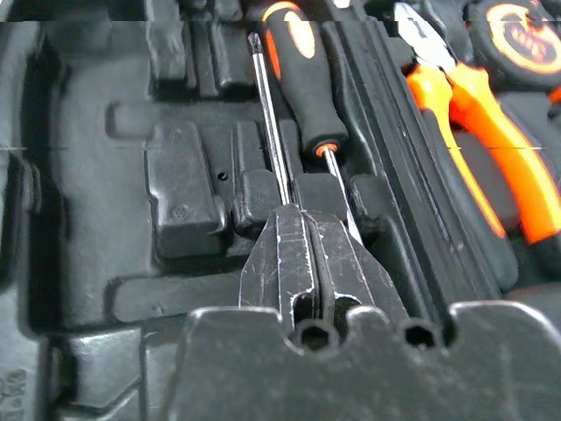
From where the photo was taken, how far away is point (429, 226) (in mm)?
119

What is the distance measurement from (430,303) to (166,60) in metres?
0.14

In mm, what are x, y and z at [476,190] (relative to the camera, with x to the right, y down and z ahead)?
(76, -7, 130)

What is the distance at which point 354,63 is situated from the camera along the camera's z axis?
149 mm

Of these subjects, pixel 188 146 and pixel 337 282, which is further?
pixel 188 146

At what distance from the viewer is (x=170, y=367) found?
3.61 inches

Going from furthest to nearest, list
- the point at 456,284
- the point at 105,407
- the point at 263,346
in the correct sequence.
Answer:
1. the point at 456,284
2. the point at 105,407
3. the point at 263,346

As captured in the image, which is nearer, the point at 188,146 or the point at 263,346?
the point at 263,346

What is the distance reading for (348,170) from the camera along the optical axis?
0.459ft

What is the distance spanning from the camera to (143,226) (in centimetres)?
12.3

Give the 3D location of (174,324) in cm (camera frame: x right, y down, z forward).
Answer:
(-2.9, 3.4, 10.1)

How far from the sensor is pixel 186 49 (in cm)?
14.6

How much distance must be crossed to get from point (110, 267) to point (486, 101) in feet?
0.55

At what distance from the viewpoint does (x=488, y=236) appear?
124mm

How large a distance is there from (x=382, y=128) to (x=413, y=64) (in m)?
0.05

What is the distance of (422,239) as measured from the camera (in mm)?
116

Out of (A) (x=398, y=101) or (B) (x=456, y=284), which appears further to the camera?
(A) (x=398, y=101)

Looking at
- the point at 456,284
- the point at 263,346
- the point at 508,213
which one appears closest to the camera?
the point at 263,346

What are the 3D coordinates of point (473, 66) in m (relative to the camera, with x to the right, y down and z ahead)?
(0.096, -0.070, 0.167)

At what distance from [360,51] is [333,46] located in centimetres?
1.3

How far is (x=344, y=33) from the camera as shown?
0.16m

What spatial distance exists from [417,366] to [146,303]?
0.298ft

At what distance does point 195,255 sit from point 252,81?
8.3cm
